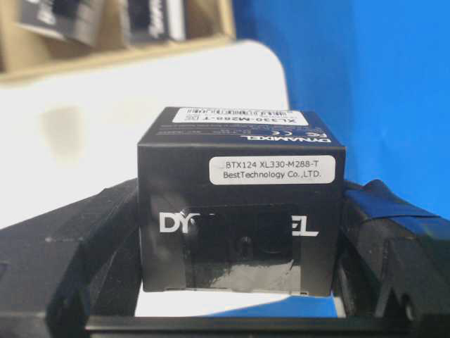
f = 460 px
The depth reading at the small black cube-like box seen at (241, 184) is 12.3 centimetres.
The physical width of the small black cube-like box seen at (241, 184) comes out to 5.5 centimetres.
